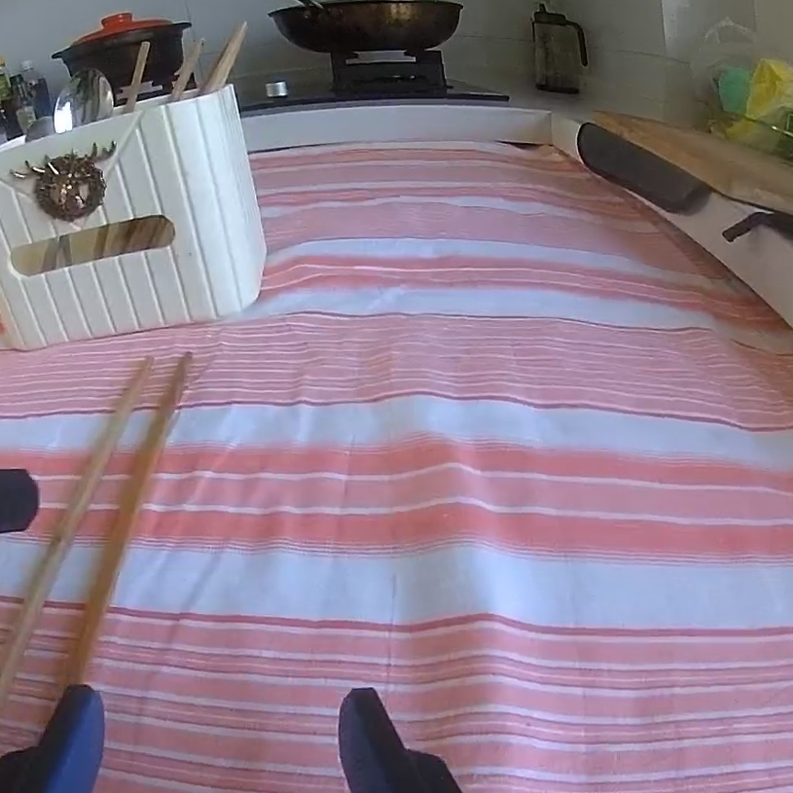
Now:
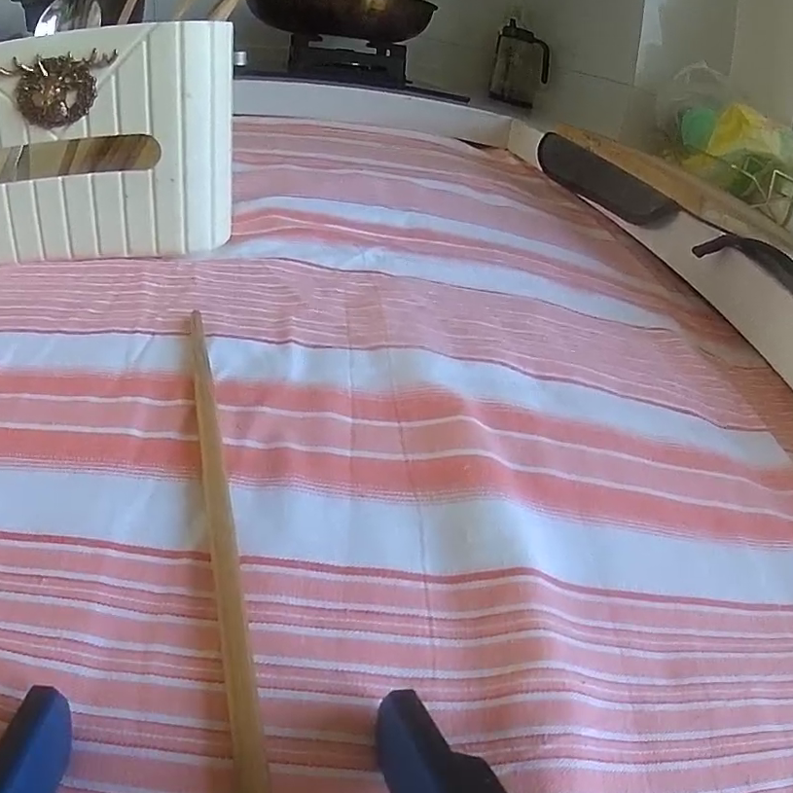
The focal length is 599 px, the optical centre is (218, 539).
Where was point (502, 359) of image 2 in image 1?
[507, 393]
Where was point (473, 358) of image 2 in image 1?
[475, 396]
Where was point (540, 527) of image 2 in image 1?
[513, 570]
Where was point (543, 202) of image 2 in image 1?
[584, 201]
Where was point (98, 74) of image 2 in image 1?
[103, 166]
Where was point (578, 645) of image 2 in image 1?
[532, 687]
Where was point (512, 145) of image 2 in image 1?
[555, 140]
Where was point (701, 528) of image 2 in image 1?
[703, 551]
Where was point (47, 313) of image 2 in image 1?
[90, 393]
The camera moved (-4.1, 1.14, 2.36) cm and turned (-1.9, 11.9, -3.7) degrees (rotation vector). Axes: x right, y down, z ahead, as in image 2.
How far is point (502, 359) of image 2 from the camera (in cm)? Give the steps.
Match in image 1: (507, 393)
Lens distortion: too large to triangulate
Estimated depth: about 21.9 cm
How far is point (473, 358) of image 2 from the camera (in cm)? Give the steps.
Match in image 1: (475, 396)
Lens distortion: too large to triangulate
Estimated depth: about 21.8 cm
